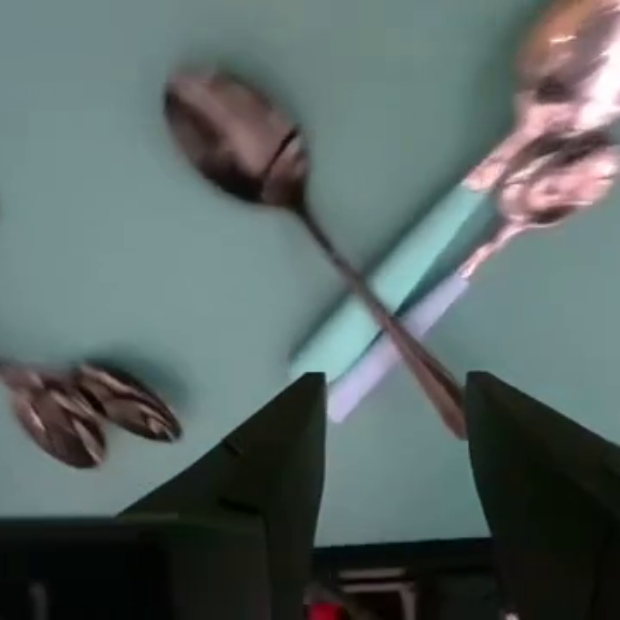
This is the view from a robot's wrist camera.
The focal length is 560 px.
Which direction, right or left, would a robot push the teal-handled spoon at column 393, row 283 to get it to the dark spoon at column 238, row 128?
A: left
B: right
A
In which vertical direction, as seen in the image, should the gripper move to get farther from the dark spoon at column 238, row 128?
A: down
B: up
A
